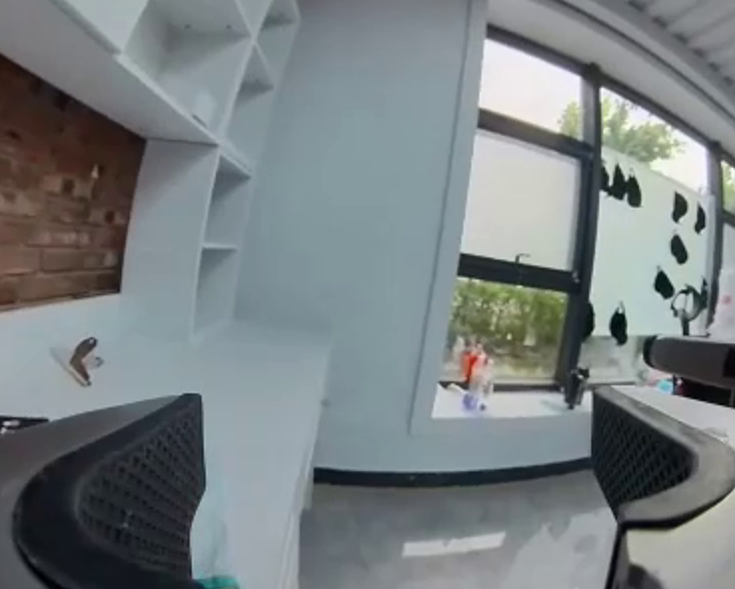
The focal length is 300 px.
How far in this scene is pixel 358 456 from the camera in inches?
51.63

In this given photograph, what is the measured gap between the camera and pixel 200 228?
2.364 feet

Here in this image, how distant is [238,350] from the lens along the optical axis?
0.784m

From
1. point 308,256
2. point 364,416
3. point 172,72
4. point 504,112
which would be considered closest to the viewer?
point 172,72

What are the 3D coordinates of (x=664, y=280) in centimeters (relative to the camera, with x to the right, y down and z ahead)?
(223.2, -3.1, 168.0)

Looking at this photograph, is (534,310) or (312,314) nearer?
(312,314)

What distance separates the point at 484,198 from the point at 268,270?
1135mm

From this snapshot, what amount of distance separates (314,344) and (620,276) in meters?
1.978

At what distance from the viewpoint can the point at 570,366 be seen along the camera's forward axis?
1604 mm

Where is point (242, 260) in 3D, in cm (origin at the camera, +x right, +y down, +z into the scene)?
(-48.2, -12.3, 113.6)

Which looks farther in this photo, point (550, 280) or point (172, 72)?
point (550, 280)

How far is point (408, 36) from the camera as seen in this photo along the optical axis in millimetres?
1082

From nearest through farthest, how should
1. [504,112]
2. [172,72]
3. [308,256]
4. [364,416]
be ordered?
[172,72] < [308,256] < [364,416] < [504,112]

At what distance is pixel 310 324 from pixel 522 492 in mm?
1379

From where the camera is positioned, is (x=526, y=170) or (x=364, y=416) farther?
(x=526, y=170)

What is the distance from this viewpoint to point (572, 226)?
60.75 inches

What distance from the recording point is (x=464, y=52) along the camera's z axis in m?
1.109

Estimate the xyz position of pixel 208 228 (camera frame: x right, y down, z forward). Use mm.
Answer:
(-548, -213, 977)

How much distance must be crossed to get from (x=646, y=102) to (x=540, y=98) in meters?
1.119

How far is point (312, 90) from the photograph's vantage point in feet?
3.548

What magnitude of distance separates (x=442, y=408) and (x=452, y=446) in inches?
7.44

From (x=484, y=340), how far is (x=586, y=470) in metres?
1.092

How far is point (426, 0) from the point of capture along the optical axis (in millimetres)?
1058
